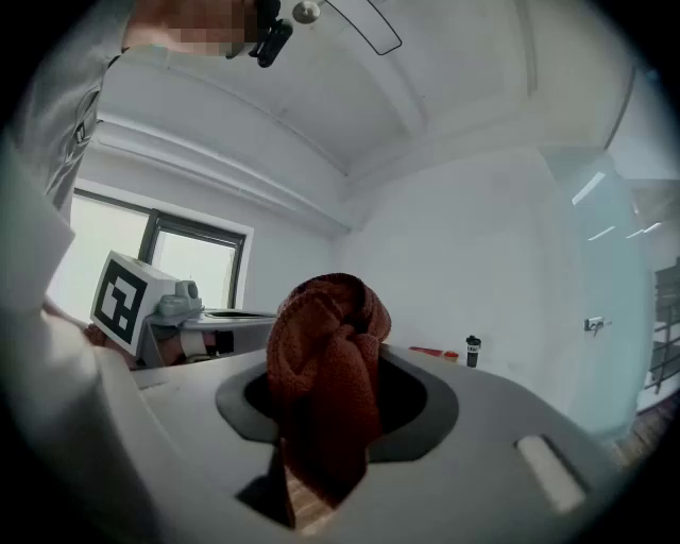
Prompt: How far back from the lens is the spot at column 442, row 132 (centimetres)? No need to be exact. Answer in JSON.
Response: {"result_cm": 133}

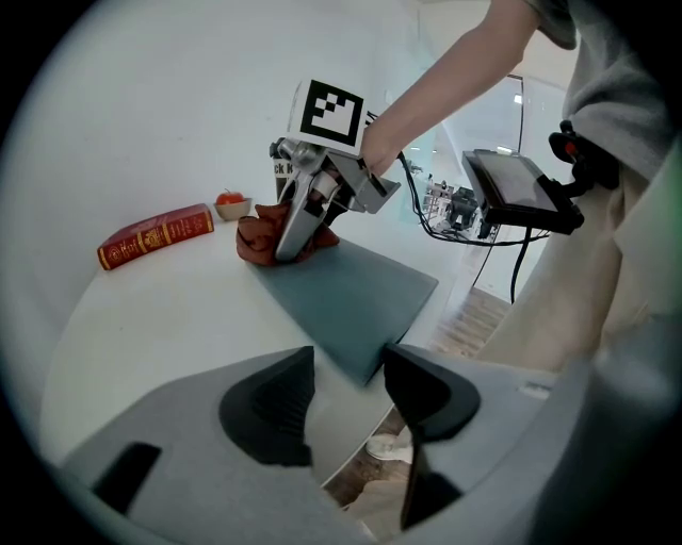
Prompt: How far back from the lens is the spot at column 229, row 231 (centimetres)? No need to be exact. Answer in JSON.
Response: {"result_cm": 32}

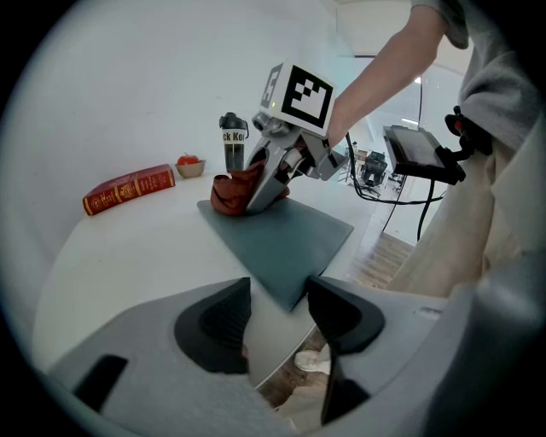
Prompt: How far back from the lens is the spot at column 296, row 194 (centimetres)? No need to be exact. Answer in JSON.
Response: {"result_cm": 31}

